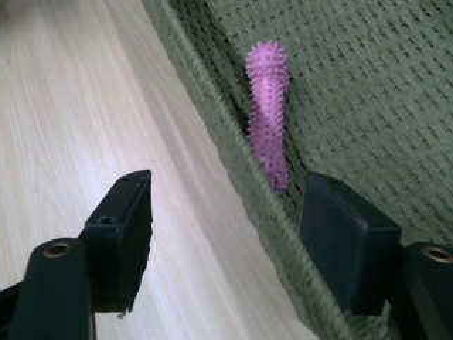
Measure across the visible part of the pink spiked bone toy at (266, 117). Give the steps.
Physical size ≈ 2.4 cm
Edge pixels: (249, 117), (282, 117)
Size in pixels = 282 - 249 = 33 px
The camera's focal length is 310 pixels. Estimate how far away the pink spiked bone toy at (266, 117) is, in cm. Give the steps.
Distance from the camera = focal length · physical size / size in pixels = 310 · 2.4 / 33 = 22.5 cm
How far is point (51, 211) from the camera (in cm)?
29.8
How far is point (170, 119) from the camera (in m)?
0.302
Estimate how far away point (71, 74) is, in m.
0.345
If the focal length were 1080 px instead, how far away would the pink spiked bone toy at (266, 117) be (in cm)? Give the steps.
Distance from the camera = focal length · physical size / size in pixels = 1080 · 2.4 / 33 = 78.5 cm
